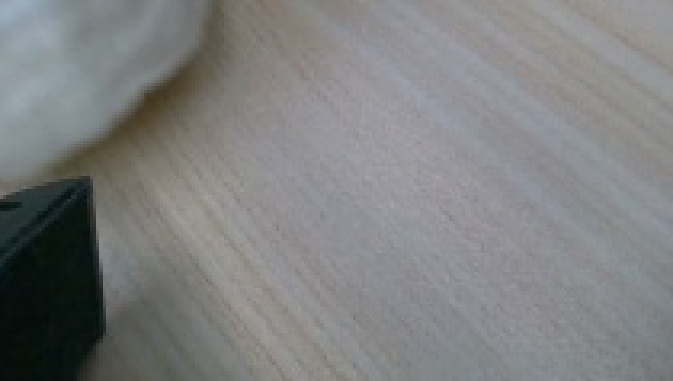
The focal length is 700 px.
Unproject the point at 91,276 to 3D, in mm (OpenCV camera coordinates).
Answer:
(-28, 10, 82)

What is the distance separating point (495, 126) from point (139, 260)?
59 mm

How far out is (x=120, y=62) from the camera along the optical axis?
0.103m

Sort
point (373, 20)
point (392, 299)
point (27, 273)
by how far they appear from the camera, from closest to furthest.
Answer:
point (27, 273) < point (392, 299) < point (373, 20)

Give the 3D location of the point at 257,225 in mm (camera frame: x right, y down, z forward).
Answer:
(-12, 5, 106)

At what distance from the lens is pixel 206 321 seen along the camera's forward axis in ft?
0.328

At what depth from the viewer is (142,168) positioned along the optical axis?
0.110 m

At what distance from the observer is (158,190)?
10.9cm

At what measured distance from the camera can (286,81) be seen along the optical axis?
0.381ft

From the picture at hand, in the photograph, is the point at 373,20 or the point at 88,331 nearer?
the point at 88,331

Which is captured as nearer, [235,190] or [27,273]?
[27,273]

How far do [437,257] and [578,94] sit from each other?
0.123ft

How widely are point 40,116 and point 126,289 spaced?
0.027 metres

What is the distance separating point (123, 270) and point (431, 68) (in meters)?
0.058

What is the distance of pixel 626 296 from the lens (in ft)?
0.324

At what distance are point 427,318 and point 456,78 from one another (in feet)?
0.134

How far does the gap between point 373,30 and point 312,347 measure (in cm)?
5.5

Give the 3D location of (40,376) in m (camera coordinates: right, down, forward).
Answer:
(-0.029, 0.018, 0.070)

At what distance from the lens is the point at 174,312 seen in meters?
0.101

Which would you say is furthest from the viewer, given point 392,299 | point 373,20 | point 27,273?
point 373,20

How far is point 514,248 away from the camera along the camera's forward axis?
0.336ft

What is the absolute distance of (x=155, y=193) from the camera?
109mm
